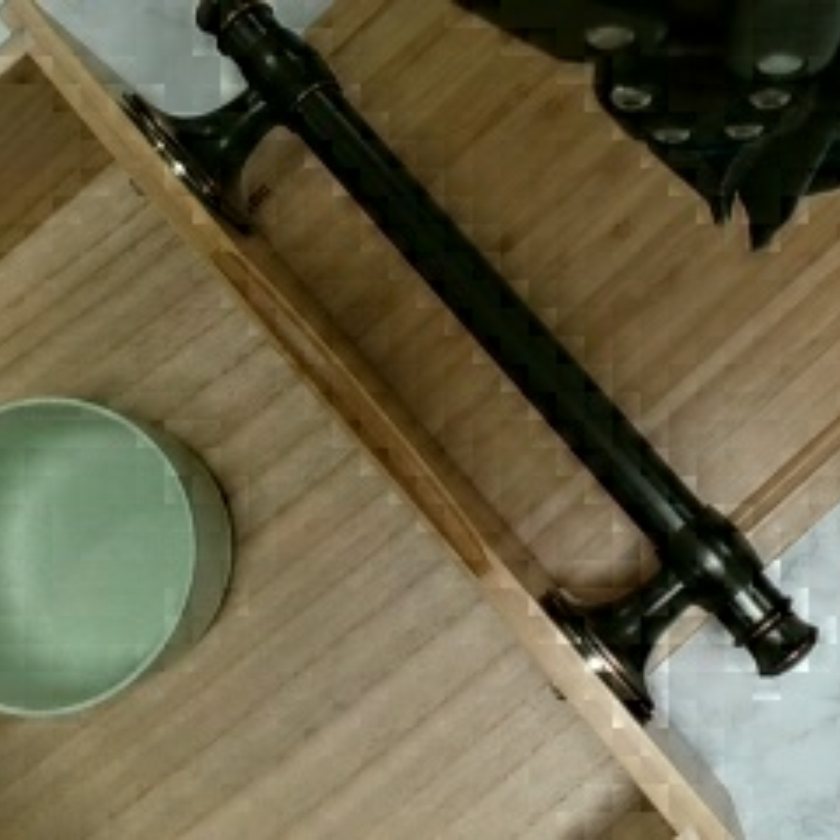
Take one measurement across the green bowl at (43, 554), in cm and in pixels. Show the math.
Real size ≈ 11.3 cm
Edges: (64, 400), (64, 712)
Size in the image = 712 - 400 = 312 px
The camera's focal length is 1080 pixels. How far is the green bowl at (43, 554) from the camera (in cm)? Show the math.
Distance = focal length · real size / size in the image = 1080 · 11.3 / 312 = 39.1 cm
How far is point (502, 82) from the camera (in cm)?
45.5
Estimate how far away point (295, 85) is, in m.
0.391
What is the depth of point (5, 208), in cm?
42.8
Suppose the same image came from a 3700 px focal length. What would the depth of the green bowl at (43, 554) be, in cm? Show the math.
Distance = focal length · real size / size in the image = 3700 · 11.3 / 312 = 134.0 cm
